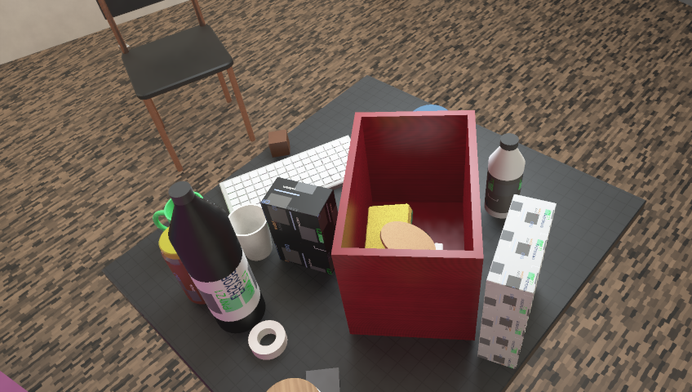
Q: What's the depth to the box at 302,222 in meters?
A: 0.891
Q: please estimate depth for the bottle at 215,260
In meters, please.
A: 0.777
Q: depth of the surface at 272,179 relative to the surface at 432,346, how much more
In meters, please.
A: 0.277
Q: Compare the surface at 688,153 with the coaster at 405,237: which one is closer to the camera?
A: coaster at 405,237
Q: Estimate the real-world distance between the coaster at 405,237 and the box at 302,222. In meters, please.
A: 0.173
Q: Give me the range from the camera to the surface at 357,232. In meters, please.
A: 0.883
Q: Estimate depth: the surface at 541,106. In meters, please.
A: 2.628
